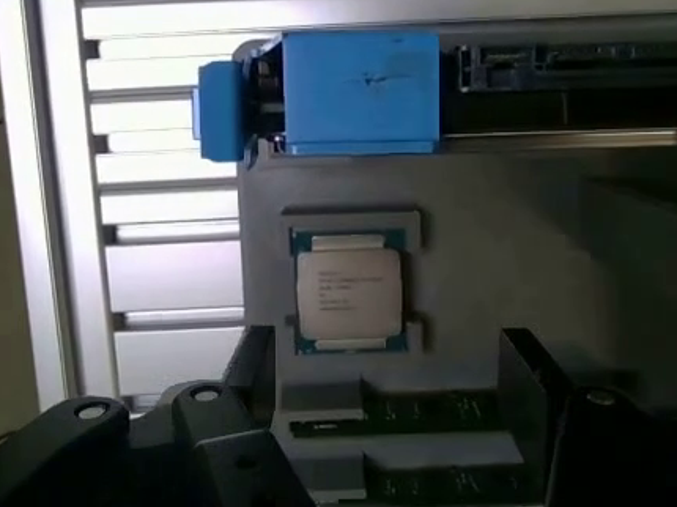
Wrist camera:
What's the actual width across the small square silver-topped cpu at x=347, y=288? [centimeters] 4.2 centimeters
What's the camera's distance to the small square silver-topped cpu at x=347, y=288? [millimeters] 251 millimeters
